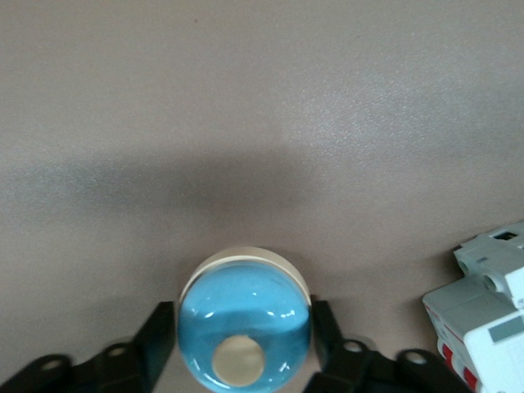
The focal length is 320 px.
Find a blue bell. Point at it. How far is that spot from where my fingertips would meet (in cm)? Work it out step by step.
Where the fingertips would meet: pixel (243, 313), depth: about 16.4 cm
Blue bell: pixel (244, 315), depth: about 12.3 cm
Forward = object depth - fingertip depth = 12.3 - 16.4 = -4.1 cm
Right of the fingertips: about 0.3 cm
Down from the fingertips: about -1.4 cm
Straight-line distance = sqrt(forward^2 + right^2 + down^2) = sqrt((-4.1)^2 + 0.3^2 + (-1.4)^2) = 4.3 cm
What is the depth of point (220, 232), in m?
0.153
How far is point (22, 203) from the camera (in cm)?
15.3
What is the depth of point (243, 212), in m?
0.152
